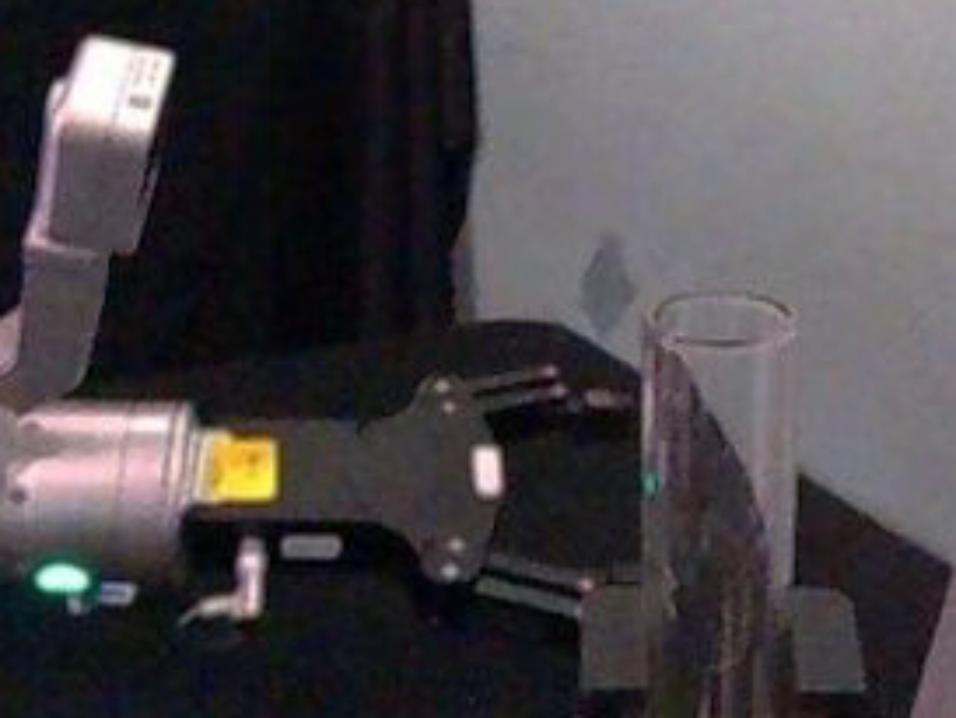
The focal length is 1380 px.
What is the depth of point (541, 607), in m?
0.416
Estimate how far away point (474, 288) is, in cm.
110.8
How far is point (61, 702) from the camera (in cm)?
53.2
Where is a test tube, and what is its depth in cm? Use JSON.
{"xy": [719, 348], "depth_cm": 13.6}
